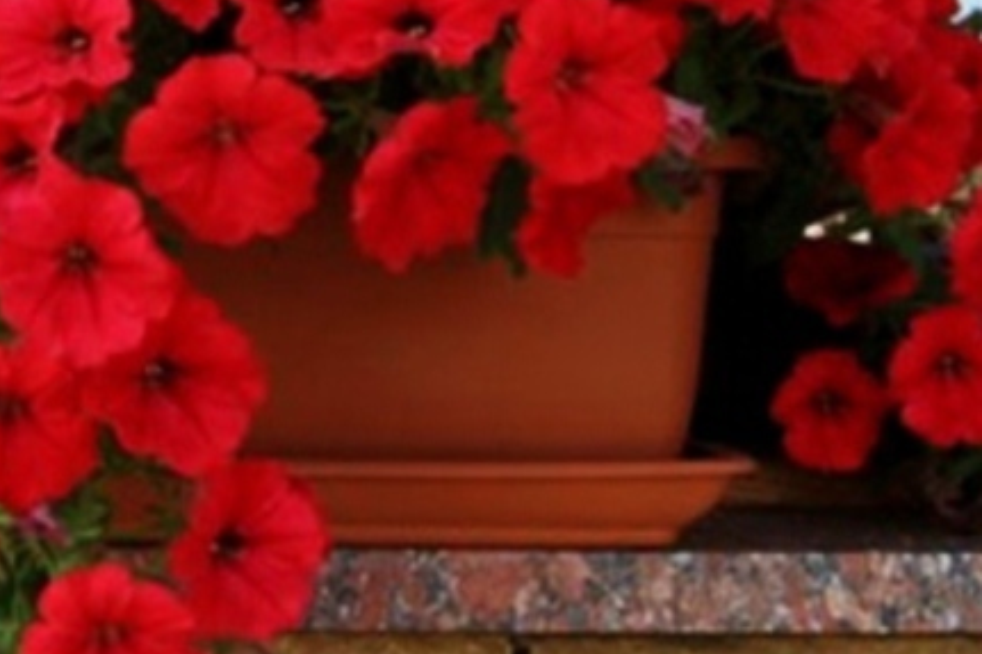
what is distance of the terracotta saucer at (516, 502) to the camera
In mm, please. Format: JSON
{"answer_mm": 1327}

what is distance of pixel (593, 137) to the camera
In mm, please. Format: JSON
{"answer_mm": 1216}

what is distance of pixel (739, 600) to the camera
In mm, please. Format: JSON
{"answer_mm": 1331}

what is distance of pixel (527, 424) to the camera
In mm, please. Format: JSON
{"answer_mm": 1336}

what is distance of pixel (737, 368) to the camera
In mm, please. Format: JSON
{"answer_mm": 1567}

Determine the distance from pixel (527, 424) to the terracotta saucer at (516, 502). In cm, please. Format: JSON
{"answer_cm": 3.2}

